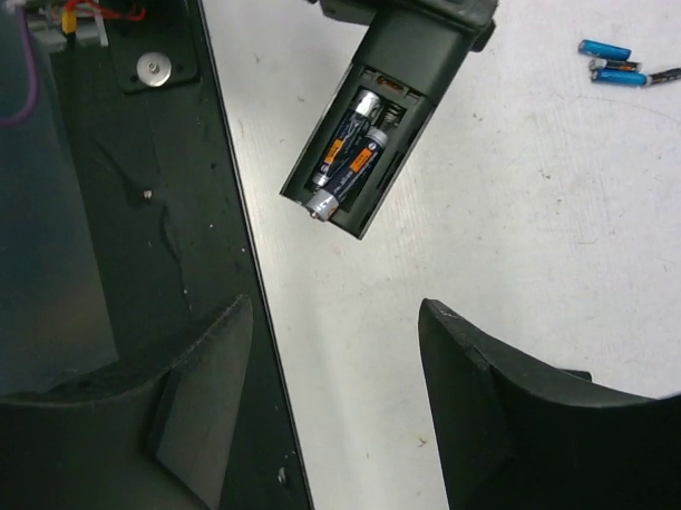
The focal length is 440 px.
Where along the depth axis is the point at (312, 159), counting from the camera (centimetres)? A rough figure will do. 18 centimetres
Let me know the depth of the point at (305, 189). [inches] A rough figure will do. 7 inches
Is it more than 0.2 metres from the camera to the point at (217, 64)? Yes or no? yes
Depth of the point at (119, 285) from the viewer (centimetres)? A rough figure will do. 38 centimetres
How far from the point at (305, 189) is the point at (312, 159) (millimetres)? 12 millimetres
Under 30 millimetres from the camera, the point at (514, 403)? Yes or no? no
